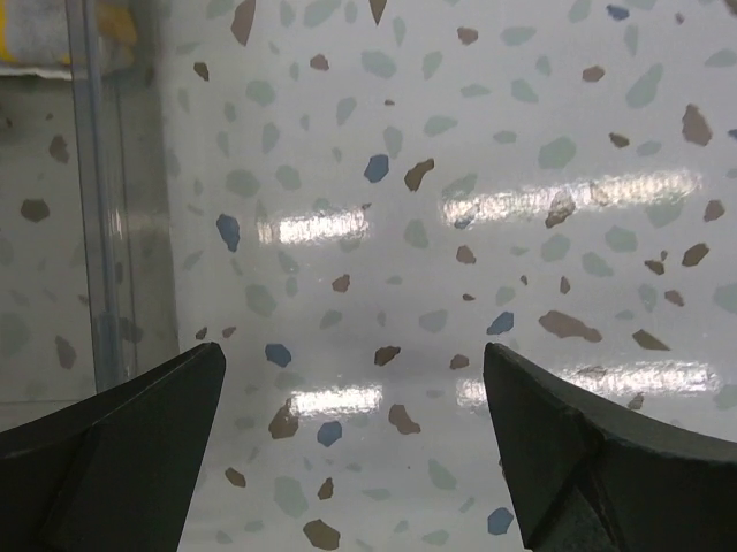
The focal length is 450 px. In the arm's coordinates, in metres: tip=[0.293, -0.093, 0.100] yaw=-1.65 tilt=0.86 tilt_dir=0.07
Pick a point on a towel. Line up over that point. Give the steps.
Towel: pixel (35, 39)
Going straight down, the gripper lands at: (387, 326)
Offset right in the picture: about -0.169 m
Offset up in the picture: about 0.144 m
Picture right, in the arm's axes = (cos(yaw), sin(yaw)) = (cos(-1.65), sin(-1.65)) = (-0.079, -0.997)
Picture up, in the arm's axes = (-sin(yaw), cos(yaw)) = (0.997, -0.079)
Move = offset right * picture right + offset up * picture up = -0.169 * (-0.079, -0.997) + 0.144 * (0.997, -0.079) = (0.157, 0.157) m
Goal = tip + move = (0.293, -0.093) + (0.157, 0.157) = (0.450, 0.064) m
Length of the move = sqrt(0.157^2 + 0.157^2) = 0.222 m
Lined up to begin with (within 0.02 m)? 0.222 >= 0.02, so no
